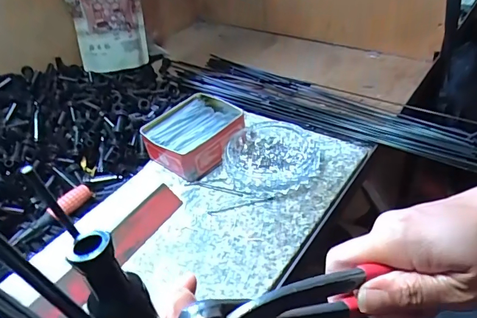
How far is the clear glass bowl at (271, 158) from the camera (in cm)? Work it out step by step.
Opposite edges: (223, 158), (320, 158)
Actual span ≈ 13.0 cm
Apparent span = 320 − 223 = 97 px
Focal length ≈ 400 px
Distance = focal length × actual span ÷ apparent span = 400 × 13.0 ÷ 97 = 53.6 cm
